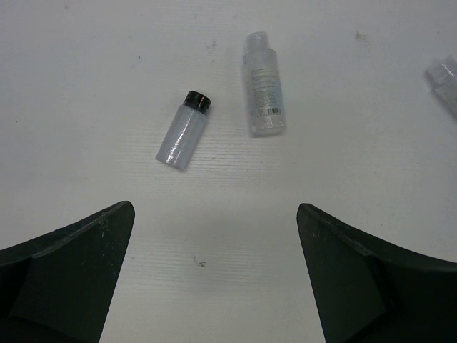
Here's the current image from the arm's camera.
In this picture, how far from the camera is the black-capped vial @ [182, 131]?
(A) 32 centimetres (B) 20 centimetres
(A) 32 centimetres

Width across the black-capped vial @ [182, 131], please.
(A) 2 centimetres (B) 12 centimetres (C) 7 centimetres (D) 4 centimetres
(D) 4 centimetres

I'm curious how long the black-capped vial @ [182, 131] is.
(A) 9 centimetres (B) 33 centimetres (C) 17 centimetres
(A) 9 centimetres

